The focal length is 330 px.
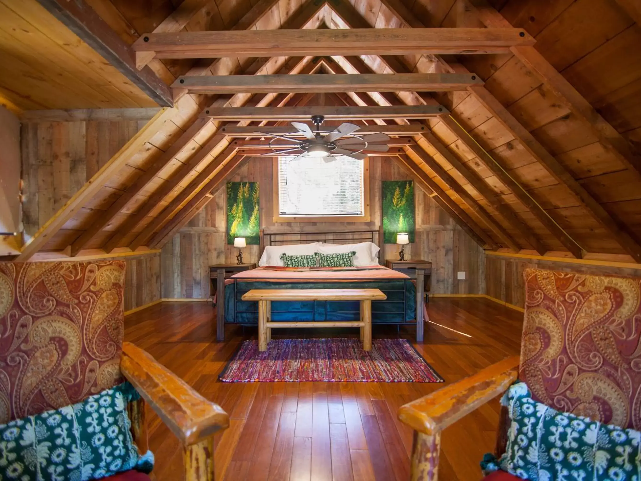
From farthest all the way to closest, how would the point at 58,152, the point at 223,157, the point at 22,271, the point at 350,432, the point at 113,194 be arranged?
the point at 223,157 > the point at 113,194 > the point at 58,152 > the point at 350,432 > the point at 22,271

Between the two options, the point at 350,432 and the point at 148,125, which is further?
the point at 148,125

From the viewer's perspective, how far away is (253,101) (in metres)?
4.01

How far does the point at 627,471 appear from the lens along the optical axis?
926 millimetres

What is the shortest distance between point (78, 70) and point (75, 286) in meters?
1.89

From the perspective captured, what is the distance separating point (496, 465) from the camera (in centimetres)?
115

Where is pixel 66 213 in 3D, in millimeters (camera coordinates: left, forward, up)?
(2282, 2945, 240)

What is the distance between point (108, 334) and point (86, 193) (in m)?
2.32

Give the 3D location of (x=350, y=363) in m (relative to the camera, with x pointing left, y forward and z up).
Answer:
(-0.28, 3.06, -1.15)

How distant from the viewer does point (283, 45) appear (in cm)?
228

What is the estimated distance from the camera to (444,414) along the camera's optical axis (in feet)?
3.10

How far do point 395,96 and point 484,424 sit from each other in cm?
360

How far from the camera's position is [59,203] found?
2.90 metres

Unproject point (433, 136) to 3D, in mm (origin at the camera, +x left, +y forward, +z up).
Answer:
(-1424, 4128, 1308)

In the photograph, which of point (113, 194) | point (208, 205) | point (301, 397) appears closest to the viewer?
point (301, 397)

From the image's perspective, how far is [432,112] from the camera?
3444mm

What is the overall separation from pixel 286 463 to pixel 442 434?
0.99m

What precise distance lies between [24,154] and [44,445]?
9.68 ft

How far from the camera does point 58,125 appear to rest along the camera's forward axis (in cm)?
288

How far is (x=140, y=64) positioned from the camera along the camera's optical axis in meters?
2.27

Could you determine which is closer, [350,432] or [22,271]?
[22,271]

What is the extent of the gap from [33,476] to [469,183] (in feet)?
15.1

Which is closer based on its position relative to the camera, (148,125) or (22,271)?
(22,271)
